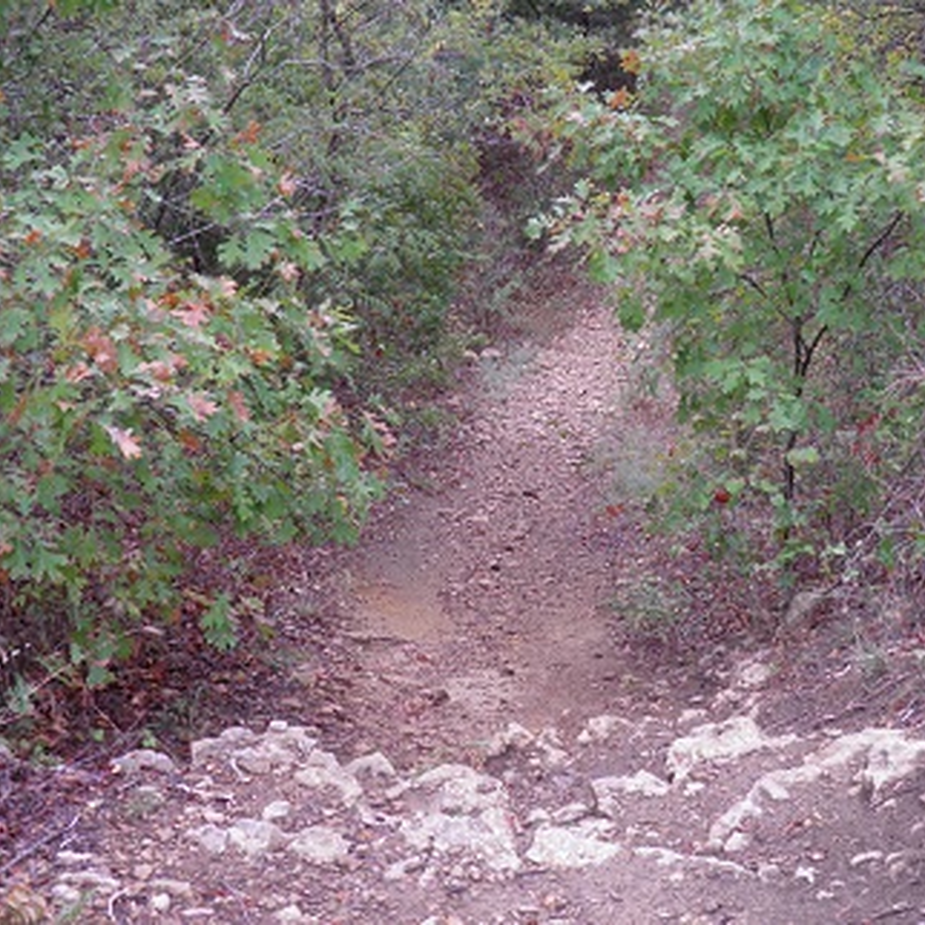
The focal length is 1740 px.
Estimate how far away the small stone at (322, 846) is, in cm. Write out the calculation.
Edges: (288, 845), (350, 845)
Real span ≈ 16.2 cm
Span in pixels = 350 - 288 = 62 px
Distance from the camera = focal length * real span / span in pixels = 1740 * 16.2 / 62 = 454.6 cm
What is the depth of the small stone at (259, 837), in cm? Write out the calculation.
Edges: (228, 836), (284, 836)
Real span ≈ 14.7 cm
Span in pixels = 284 - 228 = 56 px
Distance from the camera = focal length * real span / span in pixels = 1740 * 14.7 / 56 = 456.8 cm
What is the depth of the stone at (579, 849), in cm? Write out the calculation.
Edges: (527, 849), (620, 850)
Real span ≈ 24.2 cm
Span in pixels = sqrt((620 - 527)^2 + (850 - 849)^2) = 93 px
Distance from the camera = focal length * real span / span in pixels = 1740 * 24.2 / 93 = 452.8 cm
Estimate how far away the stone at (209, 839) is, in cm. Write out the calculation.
Edges: (187, 835), (227, 835)
Real span ≈ 8.6 cm
Span in pixels = 227 - 187 = 40 px
Distance from the camera = focal length * real span / span in pixels = 1740 * 8.6 / 40 = 374.1 cm
